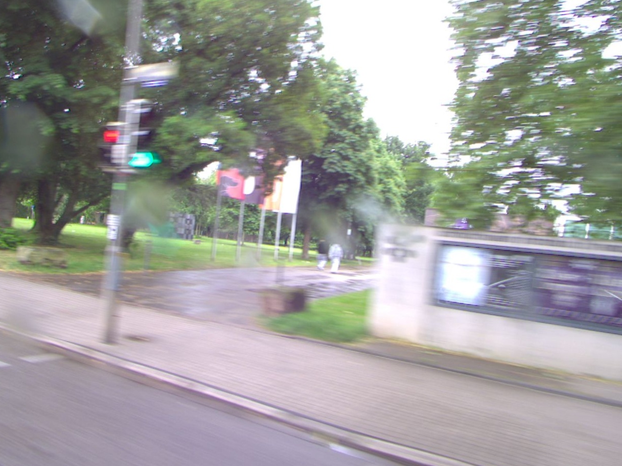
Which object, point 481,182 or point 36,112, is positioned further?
point 36,112

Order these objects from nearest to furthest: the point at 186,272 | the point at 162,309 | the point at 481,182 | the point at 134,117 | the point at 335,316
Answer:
the point at 134,117, the point at 162,309, the point at 335,316, the point at 481,182, the point at 186,272

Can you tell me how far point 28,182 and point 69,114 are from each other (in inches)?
112

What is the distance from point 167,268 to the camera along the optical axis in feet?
56.1

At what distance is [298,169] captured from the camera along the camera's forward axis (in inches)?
1312

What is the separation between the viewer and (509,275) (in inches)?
304

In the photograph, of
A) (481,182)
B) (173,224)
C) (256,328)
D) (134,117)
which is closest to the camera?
(134,117)

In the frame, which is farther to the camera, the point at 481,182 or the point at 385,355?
the point at 481,182

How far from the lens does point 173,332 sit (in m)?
7.57

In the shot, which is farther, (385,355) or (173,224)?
(173,224)

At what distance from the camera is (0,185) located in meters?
16.3

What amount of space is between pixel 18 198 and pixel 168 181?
5092mm

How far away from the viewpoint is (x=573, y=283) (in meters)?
7.34

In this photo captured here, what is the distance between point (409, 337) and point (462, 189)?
4529 millimetres

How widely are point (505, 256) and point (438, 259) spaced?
94cm

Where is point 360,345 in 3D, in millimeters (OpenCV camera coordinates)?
(755, 1668, 7765)

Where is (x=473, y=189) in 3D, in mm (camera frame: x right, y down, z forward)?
(3680, -949, 11938)

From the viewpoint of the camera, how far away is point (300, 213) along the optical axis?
37.3 m

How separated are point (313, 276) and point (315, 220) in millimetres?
15129

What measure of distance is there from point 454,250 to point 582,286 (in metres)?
1.76

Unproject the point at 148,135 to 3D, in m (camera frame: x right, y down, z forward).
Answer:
(-2.04, -1.17, 6.24)

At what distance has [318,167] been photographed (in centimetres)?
3659

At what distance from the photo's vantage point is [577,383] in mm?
6741
